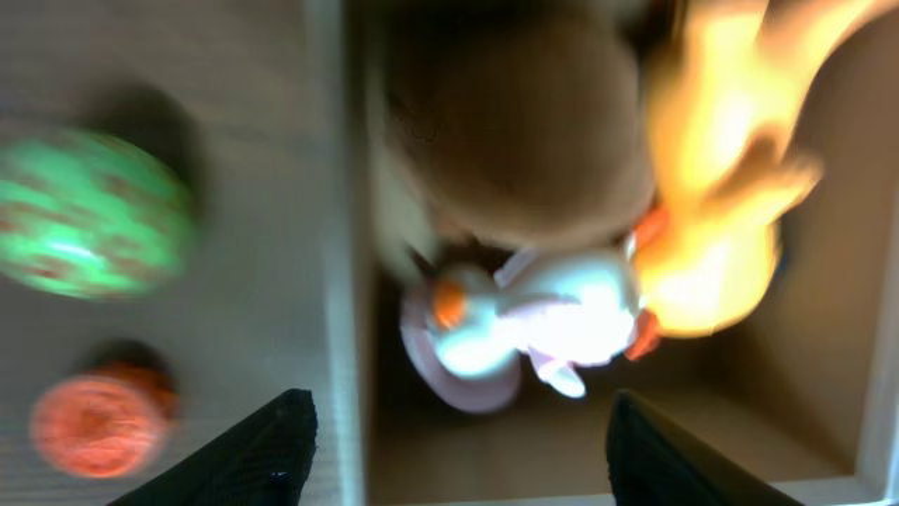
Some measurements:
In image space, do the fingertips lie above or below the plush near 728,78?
below
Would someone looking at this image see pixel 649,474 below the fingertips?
yes
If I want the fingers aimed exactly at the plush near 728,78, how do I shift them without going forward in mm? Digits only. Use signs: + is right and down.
92, -59
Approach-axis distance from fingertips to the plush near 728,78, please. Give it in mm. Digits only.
89
